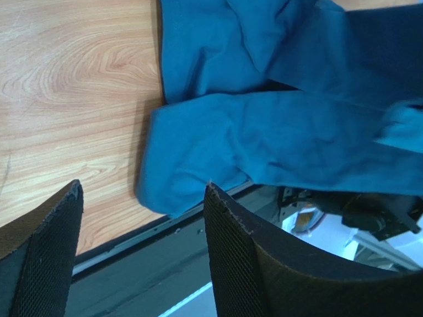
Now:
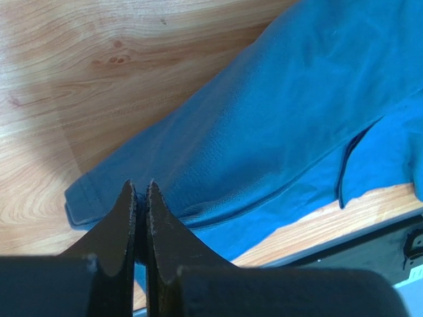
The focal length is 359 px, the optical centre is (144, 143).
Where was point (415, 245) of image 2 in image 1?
[285, 195]
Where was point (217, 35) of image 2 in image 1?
out of view
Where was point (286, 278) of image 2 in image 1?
on the gripper
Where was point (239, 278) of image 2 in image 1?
on the gripper
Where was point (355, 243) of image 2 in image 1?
[245, 191]
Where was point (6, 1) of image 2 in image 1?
out of view
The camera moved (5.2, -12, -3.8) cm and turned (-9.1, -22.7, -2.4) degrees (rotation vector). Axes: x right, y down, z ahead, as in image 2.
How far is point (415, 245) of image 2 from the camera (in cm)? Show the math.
In image 1: (285, 195)
Lens distortion: small
Corrected for the turn = (285, 195) rotated by (9.1, 22.7, 2.4) degrees = (486, 155)
Shift in y = 155 - 245 = -90 px
Pixels from centre = 155 - 143 = 12 px
Depth = (focal length × move down - pixels from centre × move ahead) / shift = (359 × (-12) - 12 × (-3.8)) / (-90) = (-4308 - (-45.6)) / (-90) = -4262.4 / (-90) = 47.4 cm
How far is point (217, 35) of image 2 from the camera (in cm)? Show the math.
In image 1: out of view, so can't triangulate
Estimated depth ≈ 25.4 cm
